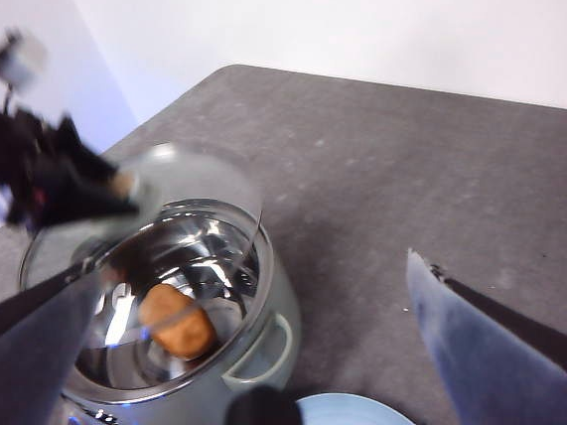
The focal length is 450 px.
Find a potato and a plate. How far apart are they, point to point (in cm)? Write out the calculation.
Potato: pixel (188, 338), depth ≈ 44.1 cm
Plate: pixel (323, 409), depth ≈ 42.8 cm
Gap in the image plane ≈ 14.5 cm
Depth gap = 44.1 - 42.8 = 1.3 cm
Distance = sqrt(gap in the image plane^2 + depth gap^2) = sqrt(14.5^2 + 1.3^2) = 14.6 cm
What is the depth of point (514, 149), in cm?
64.5
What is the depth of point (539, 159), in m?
0.62
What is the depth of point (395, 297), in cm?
51.8
